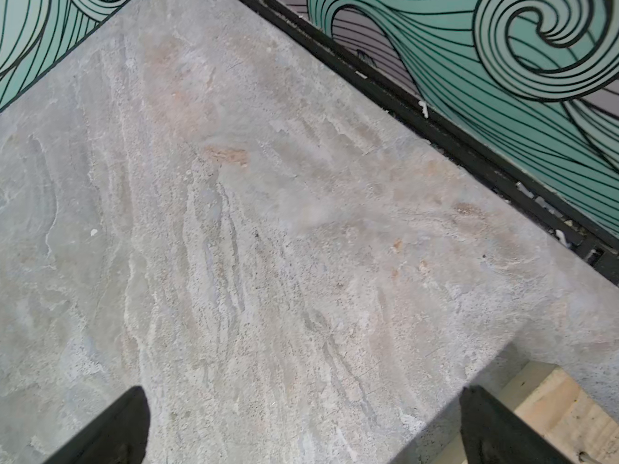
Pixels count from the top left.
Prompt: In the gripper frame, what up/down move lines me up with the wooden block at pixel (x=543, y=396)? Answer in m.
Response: Down: 0.110 metres

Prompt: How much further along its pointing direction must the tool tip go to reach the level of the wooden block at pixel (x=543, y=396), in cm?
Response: 8.7 centimetres

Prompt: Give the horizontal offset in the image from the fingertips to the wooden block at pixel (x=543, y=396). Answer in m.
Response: Right: 0.171 metres

